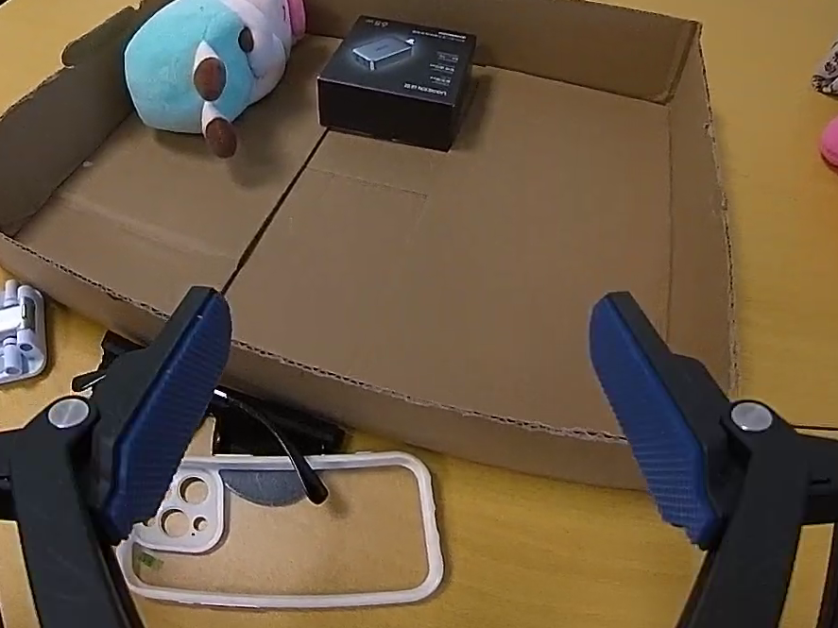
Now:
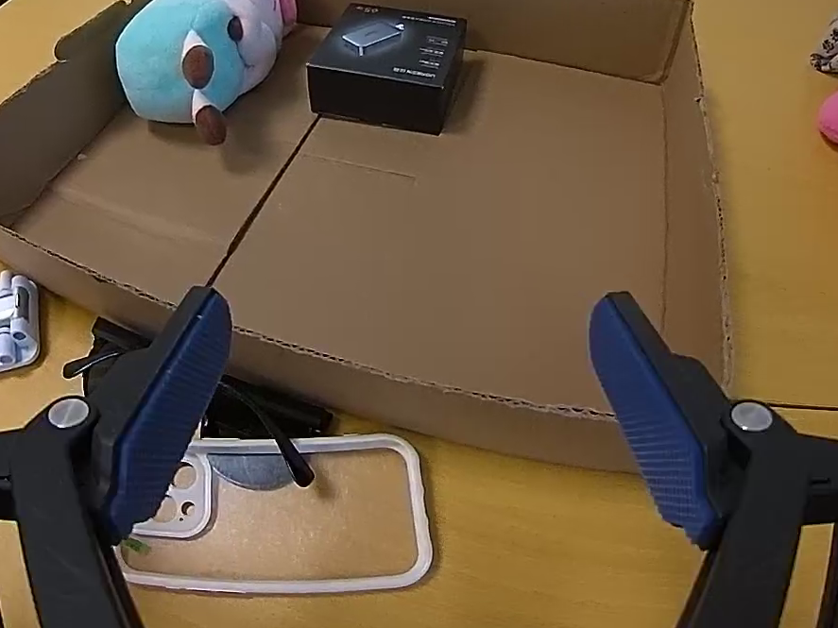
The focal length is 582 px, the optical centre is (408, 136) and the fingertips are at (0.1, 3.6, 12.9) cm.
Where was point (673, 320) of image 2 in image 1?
[675, 333]
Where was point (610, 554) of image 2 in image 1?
[617, 569]
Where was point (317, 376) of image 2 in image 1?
[330, 393]
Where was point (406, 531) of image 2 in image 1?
[418, 547]
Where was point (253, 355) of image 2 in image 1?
[266, 373]
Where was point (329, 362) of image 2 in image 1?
[342, 382]
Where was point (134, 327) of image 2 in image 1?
[145, 342]
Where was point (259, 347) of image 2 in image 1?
[273, 367]
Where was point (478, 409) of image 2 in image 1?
[493, 430]
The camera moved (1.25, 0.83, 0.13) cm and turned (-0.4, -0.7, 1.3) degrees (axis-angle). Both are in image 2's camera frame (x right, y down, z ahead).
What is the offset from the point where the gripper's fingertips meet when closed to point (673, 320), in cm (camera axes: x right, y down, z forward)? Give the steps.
In image 1: (675, 333)
Lens distortion: too large to triangulate
Depth by eye ≈ 28.1 cm
Right of the camera ≈ 14.4 cm
Down from the camera ≈ 10.0 cm
From the fingertips = (right, down, depth) - fingertips = (14.4, 10.0, 28.1) - (0.1, 3.6, 12.9) = (14.3, 6.4, 15.2) cm
If I closed now, would that point be between the fingertips? no
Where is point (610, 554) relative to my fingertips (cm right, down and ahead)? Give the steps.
In image 1: (617, 569)
Lens distortion: too large to triangulate
Depth by eye ≈ 20.2 cm
Right of the camera ≈ 9.2 cm
Down from the camera ≈ 19.1 cm
From the fingertips = (right, down, depth) - fingertips = (9.2, 19.1, 20.2) - (0.1, 3.6, 12.9) = (9.1, 15.5, 7.3) cm
If I closed now, would that point be between the fingertips? no
